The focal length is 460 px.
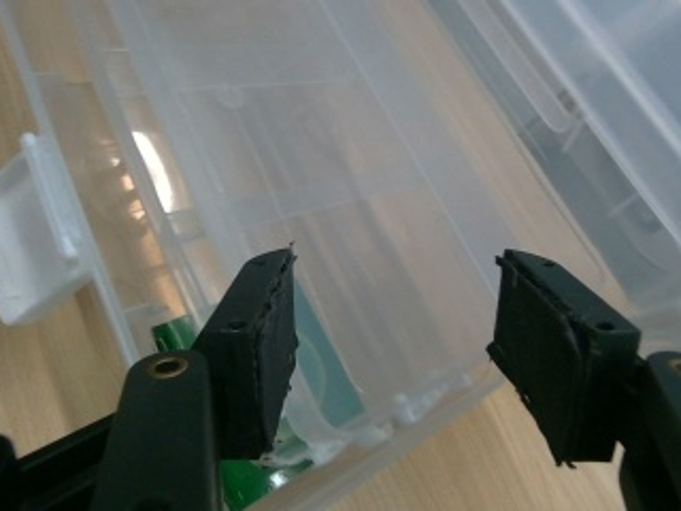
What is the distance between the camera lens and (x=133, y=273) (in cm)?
29.2

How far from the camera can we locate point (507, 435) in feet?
1.14

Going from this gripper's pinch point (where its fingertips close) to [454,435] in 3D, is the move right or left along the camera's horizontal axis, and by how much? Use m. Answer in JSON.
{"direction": "right", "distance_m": 0.069}

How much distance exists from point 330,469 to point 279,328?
228 mm

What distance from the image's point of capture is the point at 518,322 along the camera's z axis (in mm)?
95

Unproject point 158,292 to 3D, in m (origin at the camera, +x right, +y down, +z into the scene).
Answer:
(-0.113, 0.023, 0.292)

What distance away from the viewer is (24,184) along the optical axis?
0.21m

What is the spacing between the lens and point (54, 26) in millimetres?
358

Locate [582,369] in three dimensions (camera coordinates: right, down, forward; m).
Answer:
(0.038, 0.018, 0.072)

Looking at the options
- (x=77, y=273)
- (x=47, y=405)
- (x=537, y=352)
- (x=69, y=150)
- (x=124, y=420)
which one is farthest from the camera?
(x=69, y=150)

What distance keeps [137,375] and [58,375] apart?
8.78 inches

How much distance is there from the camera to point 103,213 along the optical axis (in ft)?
0.99

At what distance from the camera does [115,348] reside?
0.883 ft

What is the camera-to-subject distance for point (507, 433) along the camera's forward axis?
34.7cm

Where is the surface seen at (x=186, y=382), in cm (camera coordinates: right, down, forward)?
(-2.2, 1.8, 6.6)

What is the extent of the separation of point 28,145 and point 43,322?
107 mm

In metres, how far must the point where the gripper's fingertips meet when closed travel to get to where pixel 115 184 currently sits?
0.27

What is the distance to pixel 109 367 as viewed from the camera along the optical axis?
0.862 ft

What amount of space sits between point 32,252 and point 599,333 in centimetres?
22.8

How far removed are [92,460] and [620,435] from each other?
0.08 metres

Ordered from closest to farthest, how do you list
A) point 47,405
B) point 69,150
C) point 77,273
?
1. point 77,273
2. point 47,405
3. point 69,150

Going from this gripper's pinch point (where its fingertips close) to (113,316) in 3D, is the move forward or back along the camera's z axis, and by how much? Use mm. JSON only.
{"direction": "forward", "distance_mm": 72}

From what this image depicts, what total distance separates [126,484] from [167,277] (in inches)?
10.45

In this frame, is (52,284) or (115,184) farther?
(115,184)

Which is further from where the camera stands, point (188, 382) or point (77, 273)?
point (77, 273)

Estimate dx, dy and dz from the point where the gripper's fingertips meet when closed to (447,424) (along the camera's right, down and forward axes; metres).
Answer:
(0.065, 0.116, 0.219)

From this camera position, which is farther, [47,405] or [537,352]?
[47,405]
